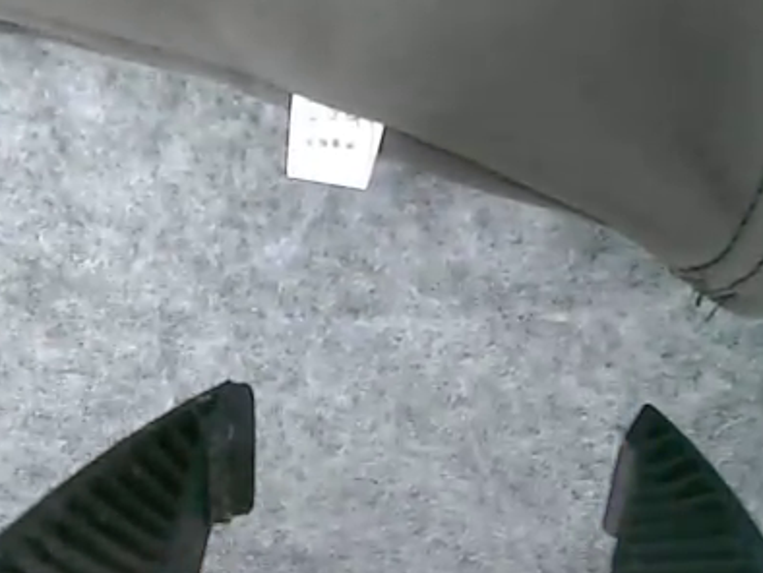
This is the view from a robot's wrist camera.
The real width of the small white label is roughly 1.6 cm.
